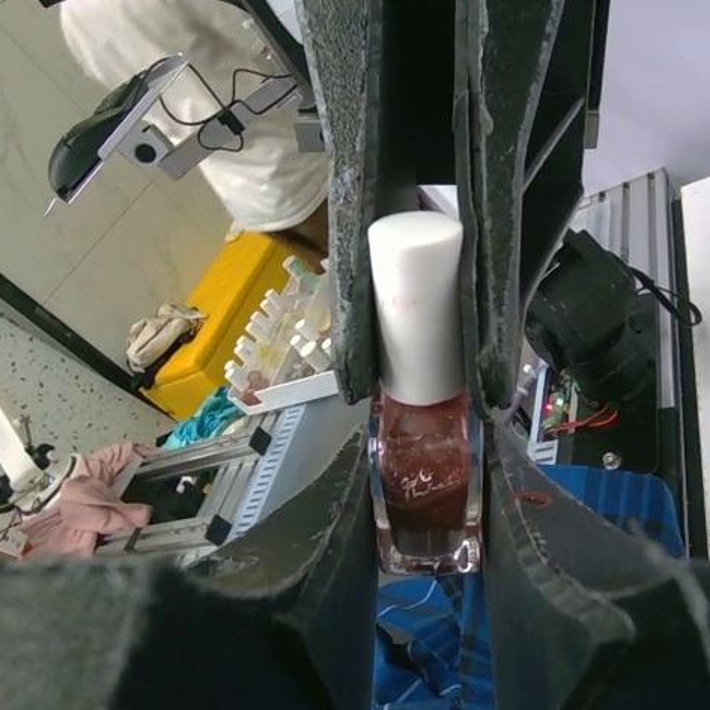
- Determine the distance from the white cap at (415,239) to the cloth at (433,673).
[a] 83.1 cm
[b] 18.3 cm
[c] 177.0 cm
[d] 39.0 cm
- [d]
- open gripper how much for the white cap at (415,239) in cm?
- 1.3 cm
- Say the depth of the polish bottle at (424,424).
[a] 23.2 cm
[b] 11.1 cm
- [b]
